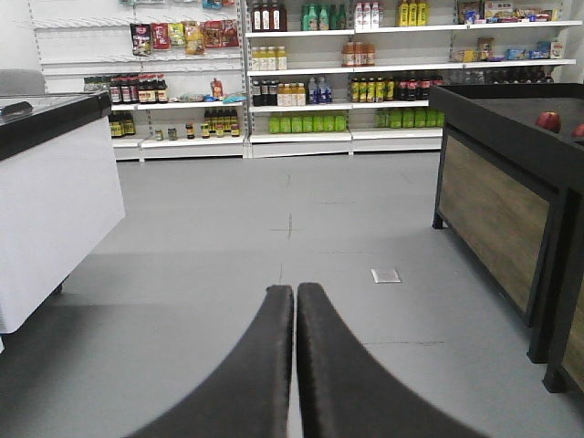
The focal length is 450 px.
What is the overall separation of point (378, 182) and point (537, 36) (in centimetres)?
214.5

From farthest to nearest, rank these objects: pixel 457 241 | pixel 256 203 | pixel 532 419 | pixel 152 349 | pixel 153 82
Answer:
pixel 153 82 > pixel 256 203 > pixel 457 241 > pixel 152 349 > pixel 532 419

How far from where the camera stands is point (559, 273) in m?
1.34

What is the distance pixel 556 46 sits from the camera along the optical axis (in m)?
3.83

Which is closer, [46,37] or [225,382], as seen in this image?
[225,382]

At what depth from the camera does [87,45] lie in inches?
160.98

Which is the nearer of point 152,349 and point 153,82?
point 152,349

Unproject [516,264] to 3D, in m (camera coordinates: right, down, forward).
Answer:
(0.781, 0.204, 1.572)

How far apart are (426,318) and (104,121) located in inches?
56.49

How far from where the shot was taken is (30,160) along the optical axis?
1.27 meters

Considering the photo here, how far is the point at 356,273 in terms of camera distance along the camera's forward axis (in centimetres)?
206.8

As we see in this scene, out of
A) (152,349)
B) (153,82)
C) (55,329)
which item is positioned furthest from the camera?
(153,82)

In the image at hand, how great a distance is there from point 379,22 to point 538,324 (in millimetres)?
2993

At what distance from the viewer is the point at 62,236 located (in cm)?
143.5

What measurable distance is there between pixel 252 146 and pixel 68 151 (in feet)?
8.44

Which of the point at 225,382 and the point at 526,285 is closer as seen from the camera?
the point at 225,382

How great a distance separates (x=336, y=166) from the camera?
3.67m

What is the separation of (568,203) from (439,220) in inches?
49.02

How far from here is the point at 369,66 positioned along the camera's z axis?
3.94 m

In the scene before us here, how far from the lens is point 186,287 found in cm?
200.6

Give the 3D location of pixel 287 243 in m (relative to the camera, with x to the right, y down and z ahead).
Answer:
(-0.012, 0.201, 2.389)

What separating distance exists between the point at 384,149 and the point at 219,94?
1.58m

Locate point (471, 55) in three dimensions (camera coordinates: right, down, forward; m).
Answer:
(1.551, -1.287, 3.885)
